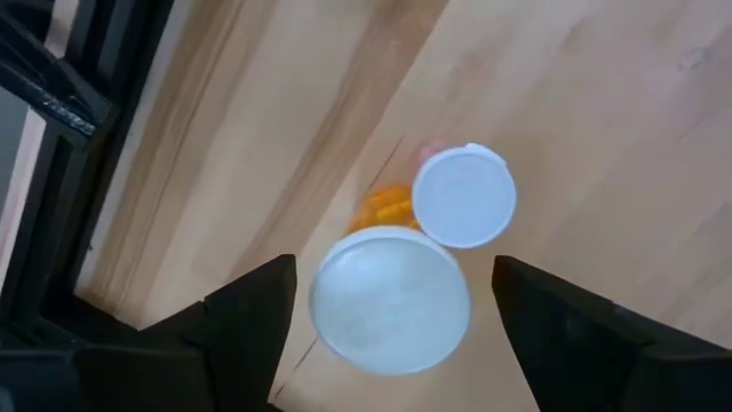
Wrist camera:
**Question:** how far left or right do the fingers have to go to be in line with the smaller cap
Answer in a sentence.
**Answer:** The off-center distance of the smaller cap from the gripper centerline is 2.0 cm right.

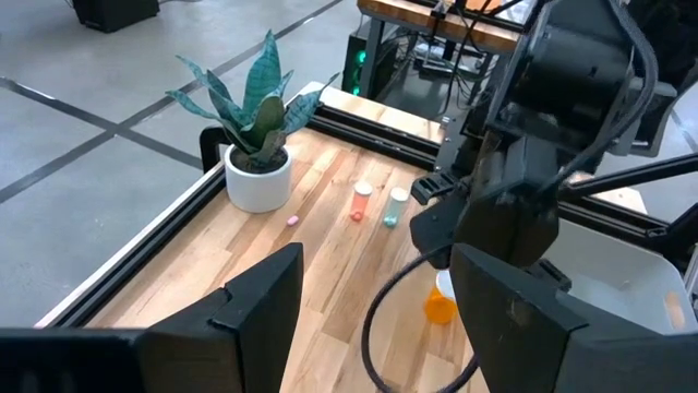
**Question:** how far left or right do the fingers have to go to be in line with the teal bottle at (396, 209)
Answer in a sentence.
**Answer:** The off-center distance of the teal bottle at (396, 209) from the gripper centerline is 5.8 cm right.

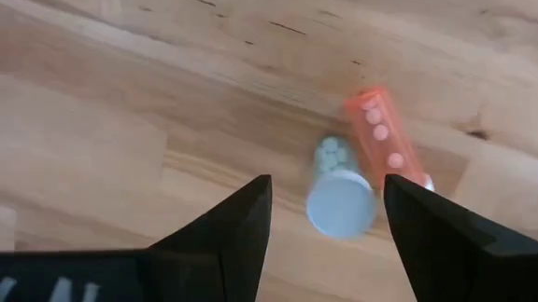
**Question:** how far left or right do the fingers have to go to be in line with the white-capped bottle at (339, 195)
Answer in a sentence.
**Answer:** The off-center distance of the white-capped bottle at (339, 195) from the gripper centerline is 0.2 cm right.

